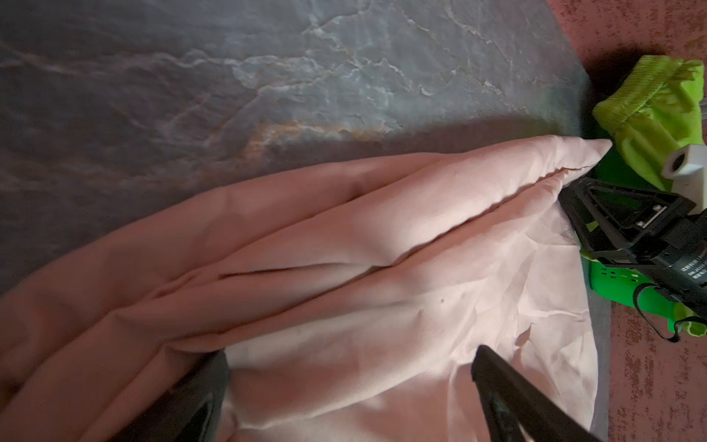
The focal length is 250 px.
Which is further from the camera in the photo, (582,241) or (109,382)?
(582,241)

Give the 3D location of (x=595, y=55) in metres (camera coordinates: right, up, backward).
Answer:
(0.427, 0.267, -0.432)

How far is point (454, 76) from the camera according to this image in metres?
0.198

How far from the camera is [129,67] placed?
0.084 m

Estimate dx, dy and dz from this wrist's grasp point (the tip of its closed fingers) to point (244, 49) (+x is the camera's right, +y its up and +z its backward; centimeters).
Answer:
(-4.4, 11.9, -1.2)

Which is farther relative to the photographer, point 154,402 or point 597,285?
point 597,285

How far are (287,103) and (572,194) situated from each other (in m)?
0.368

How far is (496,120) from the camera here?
0.240 m

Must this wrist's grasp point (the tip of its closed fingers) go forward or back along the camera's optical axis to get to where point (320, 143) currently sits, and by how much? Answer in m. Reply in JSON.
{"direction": "forward", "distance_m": 0.033}

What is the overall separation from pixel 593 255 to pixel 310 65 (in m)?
0.400

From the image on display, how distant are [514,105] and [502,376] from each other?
10.87 inches

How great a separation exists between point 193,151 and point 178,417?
0.264ft

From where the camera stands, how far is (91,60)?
0.258 ft

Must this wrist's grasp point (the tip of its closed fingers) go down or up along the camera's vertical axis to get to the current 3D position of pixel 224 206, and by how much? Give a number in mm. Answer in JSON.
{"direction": "up", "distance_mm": 55}

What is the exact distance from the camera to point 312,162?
0.125m

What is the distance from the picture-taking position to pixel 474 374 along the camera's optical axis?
0.096m

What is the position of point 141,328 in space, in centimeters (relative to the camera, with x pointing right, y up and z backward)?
(-6.2, -3.0, -7.4)

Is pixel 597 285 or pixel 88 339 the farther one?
pixel 597 285

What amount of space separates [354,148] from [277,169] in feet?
0.154

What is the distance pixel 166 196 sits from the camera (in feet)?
0.296

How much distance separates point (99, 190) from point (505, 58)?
326 mm

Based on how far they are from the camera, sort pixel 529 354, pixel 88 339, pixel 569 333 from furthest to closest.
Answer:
pixel 569 333, pixel 529 354, pixel 88 339

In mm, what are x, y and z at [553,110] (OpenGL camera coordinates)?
(275, 138, -336)

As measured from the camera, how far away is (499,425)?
0.265 feet

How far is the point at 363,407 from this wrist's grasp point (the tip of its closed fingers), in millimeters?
53

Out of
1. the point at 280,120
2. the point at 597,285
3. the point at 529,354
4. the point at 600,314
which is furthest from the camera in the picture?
the point at 600,314

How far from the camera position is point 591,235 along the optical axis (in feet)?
1.028
